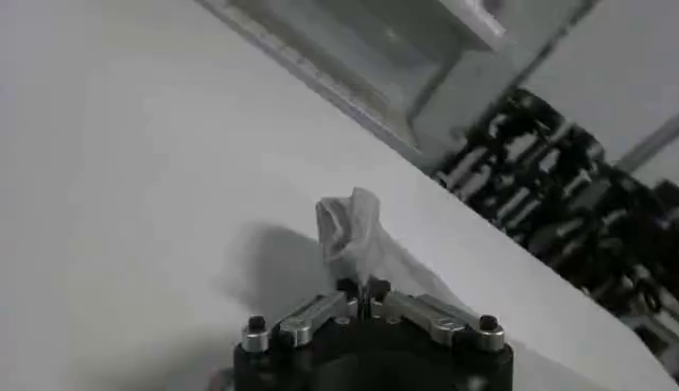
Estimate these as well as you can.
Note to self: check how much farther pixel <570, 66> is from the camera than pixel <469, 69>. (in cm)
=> 40.1
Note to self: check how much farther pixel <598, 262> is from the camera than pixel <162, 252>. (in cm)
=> 119.6
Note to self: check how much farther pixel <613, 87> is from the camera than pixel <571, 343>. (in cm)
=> 103.4
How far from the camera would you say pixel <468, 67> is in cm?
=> 108.1
